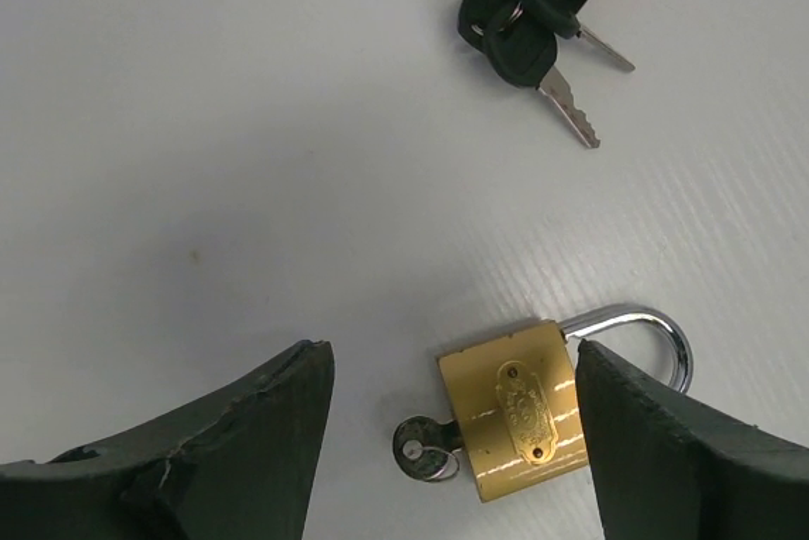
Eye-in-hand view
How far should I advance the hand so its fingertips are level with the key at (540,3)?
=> 3.2 inches
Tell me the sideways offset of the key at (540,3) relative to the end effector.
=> 1.0 inches to the right
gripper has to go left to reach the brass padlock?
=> no
